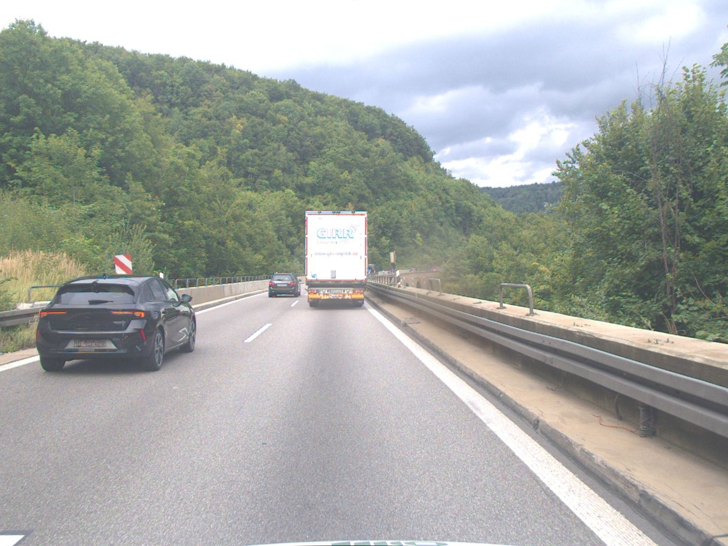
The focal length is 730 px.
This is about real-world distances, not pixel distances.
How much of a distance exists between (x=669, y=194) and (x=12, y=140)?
46119 millimetres

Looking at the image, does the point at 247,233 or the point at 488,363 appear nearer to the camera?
the point at 488,363

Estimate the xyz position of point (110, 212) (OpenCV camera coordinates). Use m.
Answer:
(-15.24, -3.44, 43.87)

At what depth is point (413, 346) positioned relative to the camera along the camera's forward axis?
1603cm

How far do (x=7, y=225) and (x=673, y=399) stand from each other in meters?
33.0

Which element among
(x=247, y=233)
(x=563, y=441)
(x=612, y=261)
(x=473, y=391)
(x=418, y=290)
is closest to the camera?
(x=563, y=441)

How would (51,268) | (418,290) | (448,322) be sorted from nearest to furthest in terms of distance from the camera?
1. (448,322)
2. (51,268)
3. (418,290)

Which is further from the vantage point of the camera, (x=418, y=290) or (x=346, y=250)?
(x=346, y=250)

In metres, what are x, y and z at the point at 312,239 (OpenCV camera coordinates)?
(-2.06, -1.29, 29.47)

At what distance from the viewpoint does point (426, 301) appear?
2126 centimetres

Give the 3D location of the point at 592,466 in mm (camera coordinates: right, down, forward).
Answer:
(1795, 1452, 5827)

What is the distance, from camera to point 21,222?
2832 cm

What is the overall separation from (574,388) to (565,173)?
26988 millimetres

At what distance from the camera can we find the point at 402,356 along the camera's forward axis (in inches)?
547

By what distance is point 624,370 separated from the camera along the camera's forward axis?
6.46 meters

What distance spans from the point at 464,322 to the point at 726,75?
6.06m

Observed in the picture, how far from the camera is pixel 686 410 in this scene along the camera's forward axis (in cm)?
536

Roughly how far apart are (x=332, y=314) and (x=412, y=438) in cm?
2190

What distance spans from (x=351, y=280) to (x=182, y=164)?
3201 cm

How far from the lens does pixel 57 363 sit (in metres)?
9.53

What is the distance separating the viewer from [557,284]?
24.2 m

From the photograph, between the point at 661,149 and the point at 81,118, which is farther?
the point at 81,118

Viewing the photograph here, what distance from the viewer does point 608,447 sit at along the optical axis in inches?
238
